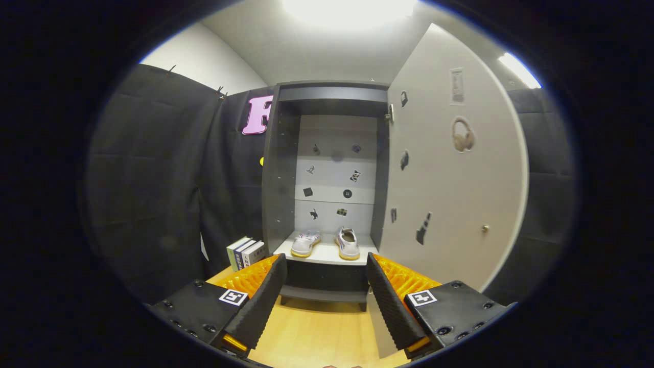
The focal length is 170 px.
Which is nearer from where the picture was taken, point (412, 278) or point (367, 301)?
point (412, 278)

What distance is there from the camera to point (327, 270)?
0.661m

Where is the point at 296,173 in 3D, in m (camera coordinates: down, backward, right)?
(-0.087, -0.723, -0.152)

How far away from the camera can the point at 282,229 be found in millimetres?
563

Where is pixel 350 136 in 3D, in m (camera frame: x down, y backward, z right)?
(-0.277, -0.705, 0.085)

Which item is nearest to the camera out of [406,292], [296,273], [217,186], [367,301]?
[406,292]

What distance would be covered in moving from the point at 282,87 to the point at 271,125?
0.546 feet

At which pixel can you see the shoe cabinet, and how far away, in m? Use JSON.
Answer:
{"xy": [327, 168], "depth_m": 0.717}

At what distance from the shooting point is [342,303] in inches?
21.27

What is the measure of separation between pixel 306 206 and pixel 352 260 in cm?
35.7

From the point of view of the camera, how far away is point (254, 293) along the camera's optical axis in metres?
0.076

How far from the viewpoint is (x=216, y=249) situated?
814 millimetres

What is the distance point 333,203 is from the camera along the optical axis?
715mm

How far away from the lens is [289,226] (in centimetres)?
65.0

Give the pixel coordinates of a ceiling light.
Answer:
[347, 10]

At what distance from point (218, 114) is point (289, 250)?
43.91 inches

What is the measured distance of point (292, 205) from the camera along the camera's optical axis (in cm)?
67.6

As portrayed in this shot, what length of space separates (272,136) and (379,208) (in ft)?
1.488

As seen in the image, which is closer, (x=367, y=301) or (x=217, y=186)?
(x=367, y=301)
